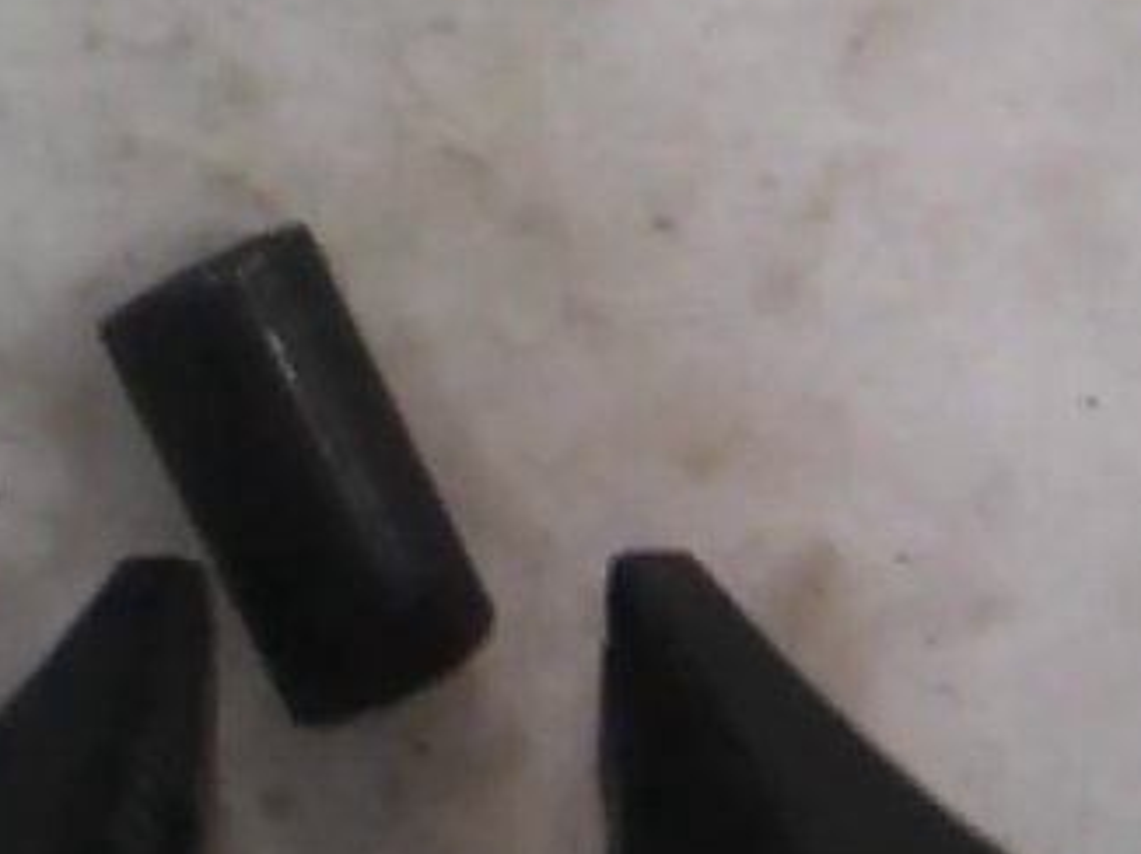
[request] Give an estimate of the overall length of the black sleeve at pixel (299,463). Answer in centimeters.
[reply] It's 3.5 cm long.
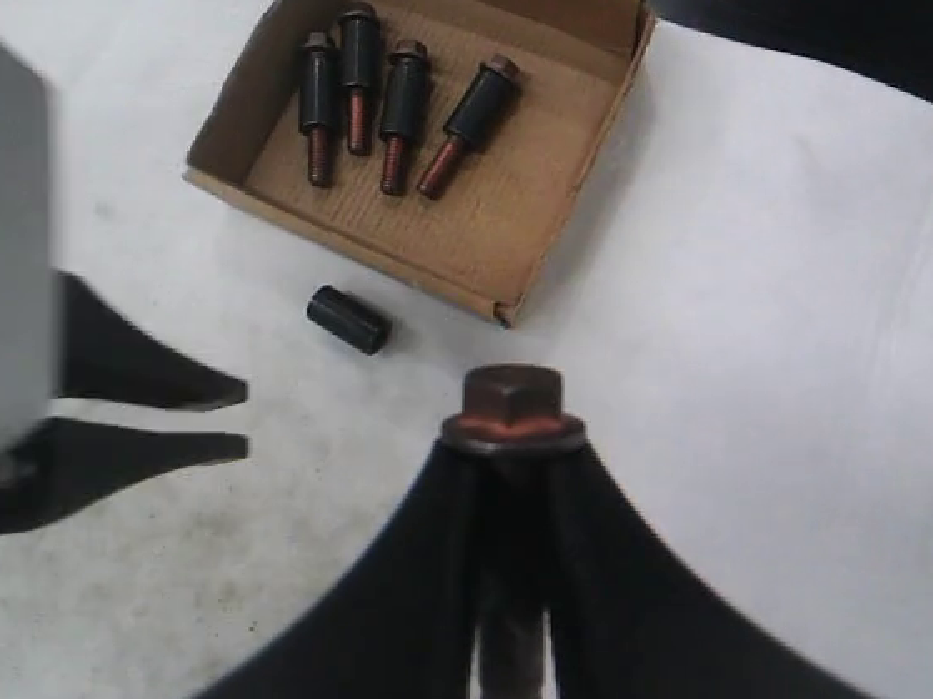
[request] Give an estimate of the overall length of the loose black sleeve at pixel (345,320). Answer in centimeters.
[reply] It's 3.8 cm long.
